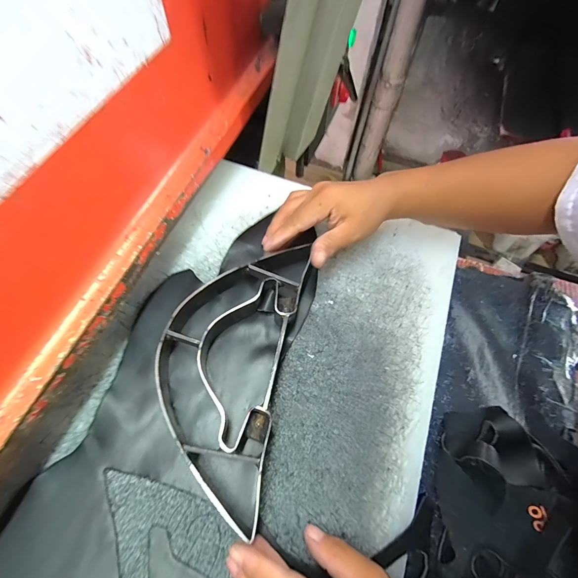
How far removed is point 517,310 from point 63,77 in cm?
48.2

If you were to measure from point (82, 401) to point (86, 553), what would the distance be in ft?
0.38

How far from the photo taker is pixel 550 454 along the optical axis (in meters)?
0.30

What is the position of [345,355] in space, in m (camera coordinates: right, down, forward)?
(0.057, 0.068, 0.328)

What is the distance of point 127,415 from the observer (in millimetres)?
287

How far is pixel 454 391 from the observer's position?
354 mm

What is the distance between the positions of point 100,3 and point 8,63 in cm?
8.0

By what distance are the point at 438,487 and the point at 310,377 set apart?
0.515 feet

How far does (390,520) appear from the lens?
10.47 inches

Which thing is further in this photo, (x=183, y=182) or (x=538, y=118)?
(x=538, y=118)

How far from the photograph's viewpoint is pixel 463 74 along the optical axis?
1.34 meters

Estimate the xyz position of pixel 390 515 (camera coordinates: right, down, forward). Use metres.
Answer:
(0.084, 0.189, 0.268)

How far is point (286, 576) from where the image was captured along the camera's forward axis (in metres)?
0.21

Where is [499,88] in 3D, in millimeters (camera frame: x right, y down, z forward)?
(903, -860, 1378)

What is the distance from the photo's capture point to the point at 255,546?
231mm

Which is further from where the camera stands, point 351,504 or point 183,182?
point 183,182

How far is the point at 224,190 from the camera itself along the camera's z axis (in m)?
0.42

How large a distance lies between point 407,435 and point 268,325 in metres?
0.17

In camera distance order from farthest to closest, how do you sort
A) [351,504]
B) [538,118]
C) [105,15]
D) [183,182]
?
[538,118], [183,182], [351,504], [105,15]

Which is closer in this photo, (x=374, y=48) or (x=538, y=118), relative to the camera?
(x=374, y=48)

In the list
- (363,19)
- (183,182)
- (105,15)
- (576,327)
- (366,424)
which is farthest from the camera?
(363,19)

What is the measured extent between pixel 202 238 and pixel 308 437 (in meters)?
0.25

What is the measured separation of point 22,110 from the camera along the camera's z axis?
0.610 ft
